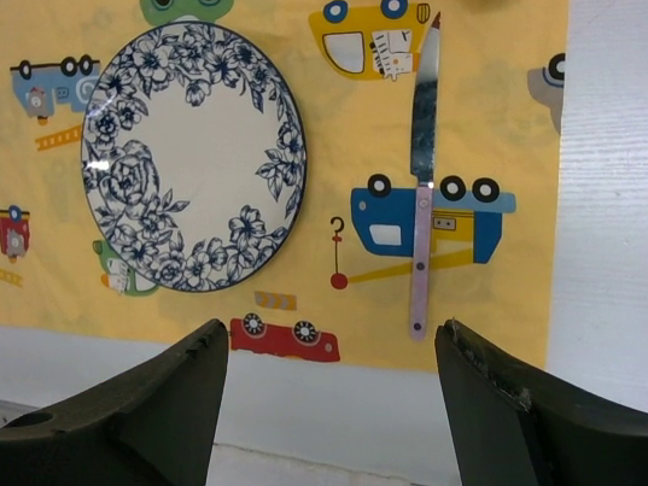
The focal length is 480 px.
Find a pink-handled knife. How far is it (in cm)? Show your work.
Position in the image: (424, 100)
Edges: (415, 339), (427, 32)
Size in pixels = √((427 - 415)² + (339 - 32)²) = 307 px
Actual size ≈ 22.0 cm
Depth = focal length · actual size / size in pixels = 480 · 22.0 / 307 = 34.4 cm
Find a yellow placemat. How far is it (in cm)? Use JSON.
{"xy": [40, 19], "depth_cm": 43.5}
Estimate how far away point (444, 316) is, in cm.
35.0
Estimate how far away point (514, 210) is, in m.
0.324
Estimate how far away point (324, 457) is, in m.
0.402
